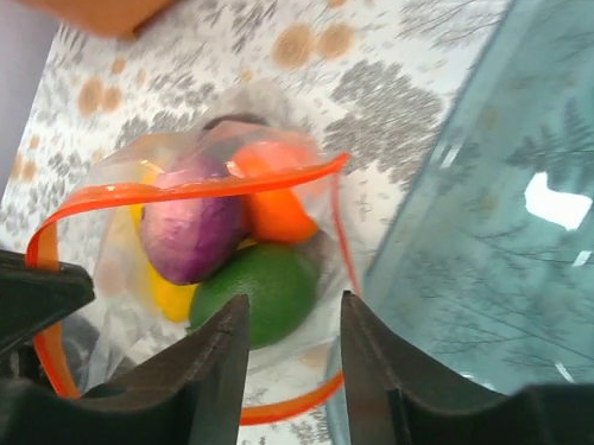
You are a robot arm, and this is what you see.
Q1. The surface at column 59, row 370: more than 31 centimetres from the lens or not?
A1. no

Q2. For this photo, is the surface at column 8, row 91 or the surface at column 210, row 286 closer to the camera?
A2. The surface at column 210, row 286 is closest.

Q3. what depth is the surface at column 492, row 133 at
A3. About 31 centimetres.

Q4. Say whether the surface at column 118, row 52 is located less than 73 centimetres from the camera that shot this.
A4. yes

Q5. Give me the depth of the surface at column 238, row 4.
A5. Looks like 45 centimetres.

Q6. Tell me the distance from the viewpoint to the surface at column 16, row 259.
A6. I'd estimate 19 centimetres.

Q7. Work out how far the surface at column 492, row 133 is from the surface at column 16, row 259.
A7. Around 29 centimetres.

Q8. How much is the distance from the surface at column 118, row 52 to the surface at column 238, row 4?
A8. approx 17 centimetres

